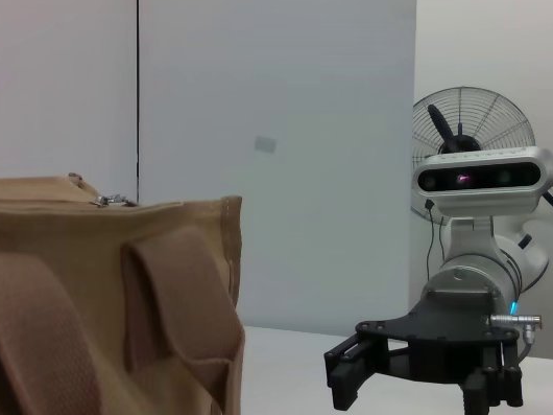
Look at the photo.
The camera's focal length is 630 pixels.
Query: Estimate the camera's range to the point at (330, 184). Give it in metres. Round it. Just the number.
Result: 0.95
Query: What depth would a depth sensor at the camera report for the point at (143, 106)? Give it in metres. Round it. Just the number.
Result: 0.99
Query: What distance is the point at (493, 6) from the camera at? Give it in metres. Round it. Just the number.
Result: 2.35
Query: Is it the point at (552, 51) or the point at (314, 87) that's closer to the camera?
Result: point at (314, 87)
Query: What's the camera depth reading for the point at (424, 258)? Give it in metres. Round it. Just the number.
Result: 2.55
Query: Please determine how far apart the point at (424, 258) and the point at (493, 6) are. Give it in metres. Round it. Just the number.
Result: 0.97
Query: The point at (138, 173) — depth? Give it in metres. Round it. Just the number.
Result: 1.01
